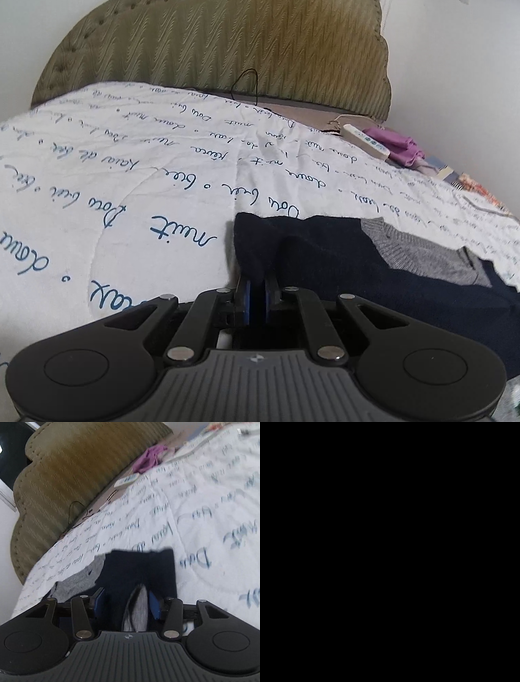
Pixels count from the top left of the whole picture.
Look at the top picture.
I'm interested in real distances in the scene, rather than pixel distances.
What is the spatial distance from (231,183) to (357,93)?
1349mm

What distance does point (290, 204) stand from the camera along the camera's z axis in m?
0.23

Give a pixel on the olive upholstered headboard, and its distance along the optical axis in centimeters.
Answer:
[218, 41], 63.7 centimeters

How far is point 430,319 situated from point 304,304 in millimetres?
120

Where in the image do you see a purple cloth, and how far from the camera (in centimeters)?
(396, 144), 74.9 centimeters

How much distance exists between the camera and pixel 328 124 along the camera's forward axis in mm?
820

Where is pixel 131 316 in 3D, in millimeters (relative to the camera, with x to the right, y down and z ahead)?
(-44, 36, 75)

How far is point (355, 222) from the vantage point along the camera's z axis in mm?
233

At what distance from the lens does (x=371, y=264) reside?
0.17 metres

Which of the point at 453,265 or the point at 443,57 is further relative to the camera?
the point at 443,57

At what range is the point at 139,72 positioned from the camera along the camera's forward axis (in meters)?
0.55

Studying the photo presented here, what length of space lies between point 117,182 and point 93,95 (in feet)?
0.90

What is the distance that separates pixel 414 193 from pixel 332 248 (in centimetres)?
28.6

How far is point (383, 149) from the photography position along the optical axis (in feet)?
2.26

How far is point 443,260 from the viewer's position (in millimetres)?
218

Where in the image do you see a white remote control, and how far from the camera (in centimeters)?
(365, 142), 68.4 centimeters

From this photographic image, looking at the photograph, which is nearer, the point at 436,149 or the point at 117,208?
the point at 117,208

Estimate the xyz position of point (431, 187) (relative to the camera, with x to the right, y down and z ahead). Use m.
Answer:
(0.353, -0.050, 0.441)

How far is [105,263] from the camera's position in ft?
0.40

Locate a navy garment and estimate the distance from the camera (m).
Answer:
[345, 260], 0.168 m

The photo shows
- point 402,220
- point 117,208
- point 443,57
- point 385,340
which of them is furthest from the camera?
point 443,57
